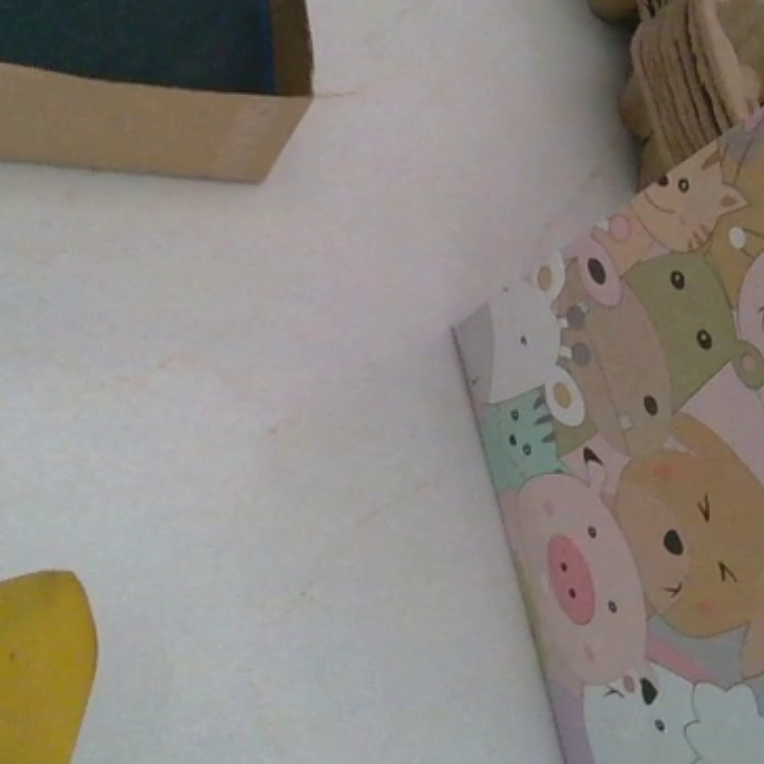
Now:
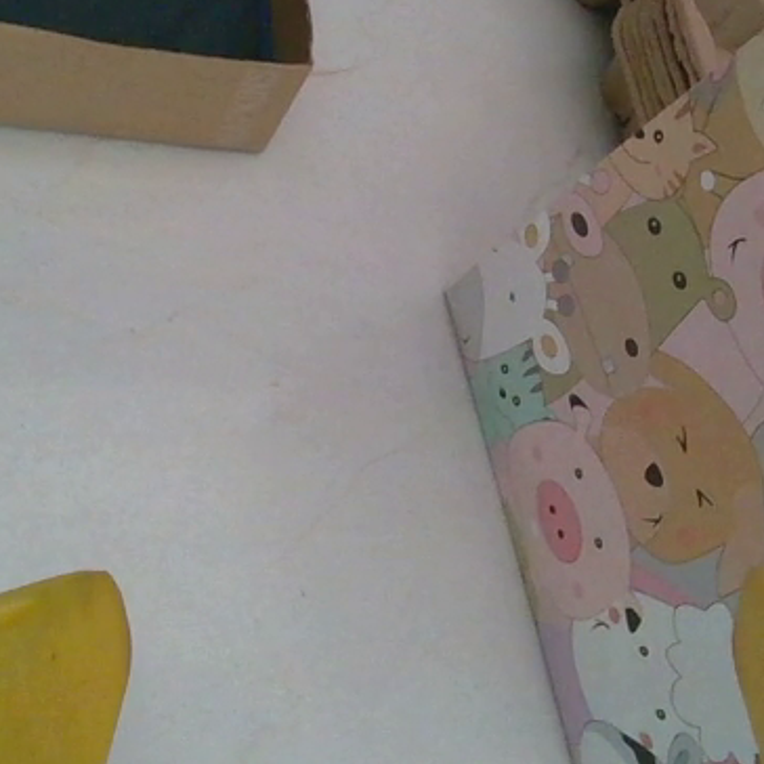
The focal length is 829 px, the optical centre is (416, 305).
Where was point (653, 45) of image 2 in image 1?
[675, 66]
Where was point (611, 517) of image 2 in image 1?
[627, 581]
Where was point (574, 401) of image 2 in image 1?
[588, 456]
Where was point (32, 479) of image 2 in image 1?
[14, 540]
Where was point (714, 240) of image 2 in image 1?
[743, 301]
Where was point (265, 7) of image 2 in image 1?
[265, 30]
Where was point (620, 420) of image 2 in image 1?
[637, 481]
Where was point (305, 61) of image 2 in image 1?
[306, 93]
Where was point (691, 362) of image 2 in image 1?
[716, 428]
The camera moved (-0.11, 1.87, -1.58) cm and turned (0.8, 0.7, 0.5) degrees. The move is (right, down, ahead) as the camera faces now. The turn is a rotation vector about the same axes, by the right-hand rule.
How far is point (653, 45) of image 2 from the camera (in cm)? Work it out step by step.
Same point in image 1: (675, 66)
Lens distortion: small
Without the rotation = (675, 66) rotated by (-0.8, -0.7, -0.5) degrees = (661, 77)
Parallax in y = 77 - 45 = 32 px
Pixels from centre = 77 - 305 = -228 px
Depth = (focal length * move down - pixels from centre * move ahead) / parallax = (829 * 1.87 - (-228) * (-1.58)) / 32 = (1550.23 - 360.24) / 32 = 1189.99 / 32 = 37.2 cm
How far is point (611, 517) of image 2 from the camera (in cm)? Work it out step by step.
Same point in image 1: (627, 581)
Lens distortion: small
Without the rotation = (627, 581) rotated by (-0.8, -0.7, -0.5) degrees = (620, 591)
Parallax in y = 591 - 517 = 74 px
Pixels from centre = 591 - 305 = 286 px
Depth = (focal length * move down - pixels from centre * move ahead) / parallax = (829 * 1.87 - 286 * (-1.58)) / 74 = (1550.23 - (-451.88)) / 74 = 2002.11 / 74 = 27.1 cm
